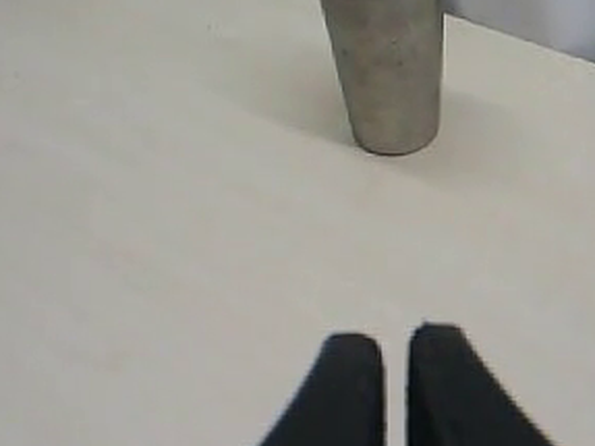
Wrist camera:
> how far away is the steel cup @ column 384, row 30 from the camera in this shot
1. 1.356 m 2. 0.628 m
2
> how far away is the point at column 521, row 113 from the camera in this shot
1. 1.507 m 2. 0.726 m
2
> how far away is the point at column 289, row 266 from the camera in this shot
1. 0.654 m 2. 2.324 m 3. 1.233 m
1
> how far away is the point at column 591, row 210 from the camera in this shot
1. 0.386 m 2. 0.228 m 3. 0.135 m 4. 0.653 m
4
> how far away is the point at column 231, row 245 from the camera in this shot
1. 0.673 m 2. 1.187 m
1
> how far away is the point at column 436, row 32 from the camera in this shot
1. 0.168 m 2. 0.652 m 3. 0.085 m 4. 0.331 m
2
